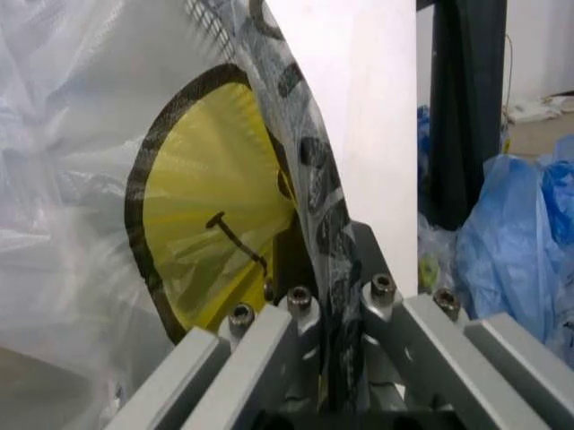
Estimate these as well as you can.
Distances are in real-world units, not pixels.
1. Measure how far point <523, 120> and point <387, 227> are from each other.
Close to 235cm.
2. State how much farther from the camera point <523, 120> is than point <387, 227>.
I'd say 168cm.
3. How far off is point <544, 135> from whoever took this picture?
It's about 184cm away.
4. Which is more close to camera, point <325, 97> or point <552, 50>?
That's point <325, 97>.
